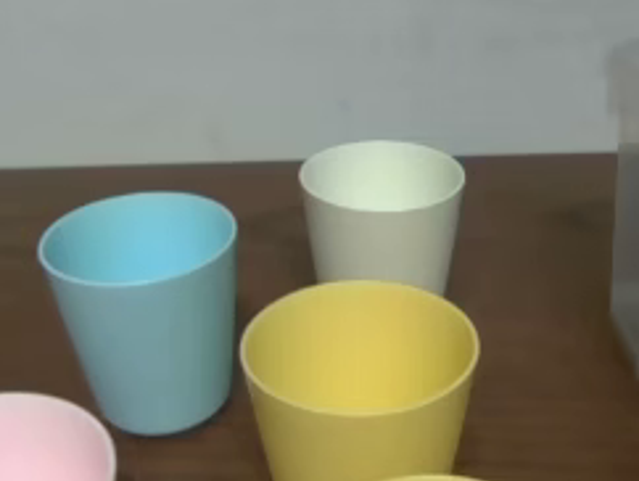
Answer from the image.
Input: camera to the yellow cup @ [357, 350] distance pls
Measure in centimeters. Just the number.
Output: 31.8
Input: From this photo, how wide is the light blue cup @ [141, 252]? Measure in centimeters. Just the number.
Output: 6.6
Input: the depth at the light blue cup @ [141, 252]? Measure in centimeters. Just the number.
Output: 36.4
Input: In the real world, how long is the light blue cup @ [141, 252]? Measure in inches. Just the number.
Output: 3.9
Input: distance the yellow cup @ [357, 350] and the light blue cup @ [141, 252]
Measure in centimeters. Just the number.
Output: 11.2
